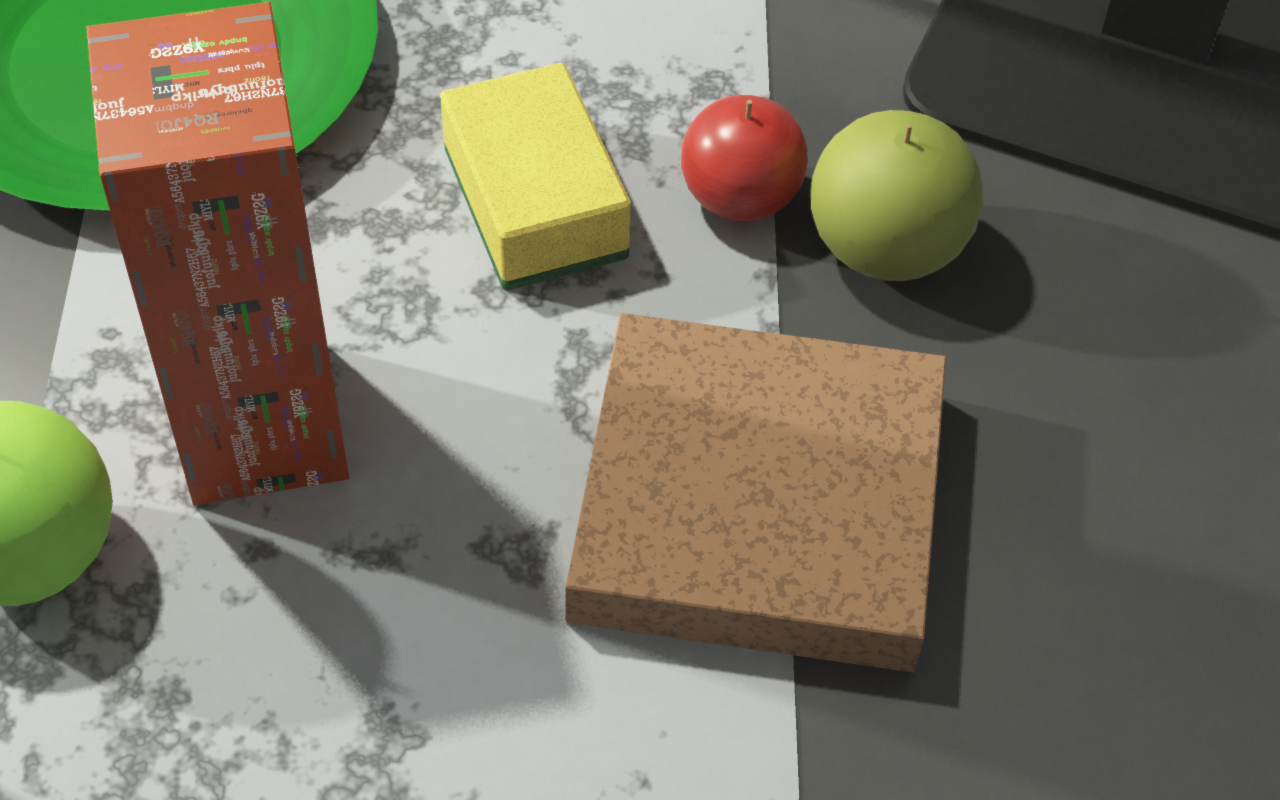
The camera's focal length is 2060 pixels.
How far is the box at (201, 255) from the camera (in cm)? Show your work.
Actual size ≈ 6.7 cm
Edge pixels: (126, 268), (309, 238)
Size in the image = √((309 − 126)² + (268 − 238)²) = 185 px
Depth = focal length × actual size / size in the image = 2060 × 6.7 / 185 = 74.6 cm
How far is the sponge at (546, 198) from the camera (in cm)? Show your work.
Actual size ≈ 10.2 cm
Edge pixels: (497, 78), (577, 271)
Size in the image = √((577 − 497)² + (271 − 78)²) = 209 px
Depth = focal length × actual size / size in the image = 2060 × 10.2 / 209 = 100.5 cm
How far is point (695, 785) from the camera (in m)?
0.82
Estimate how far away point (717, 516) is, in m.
0.85
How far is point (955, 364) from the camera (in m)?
0.94
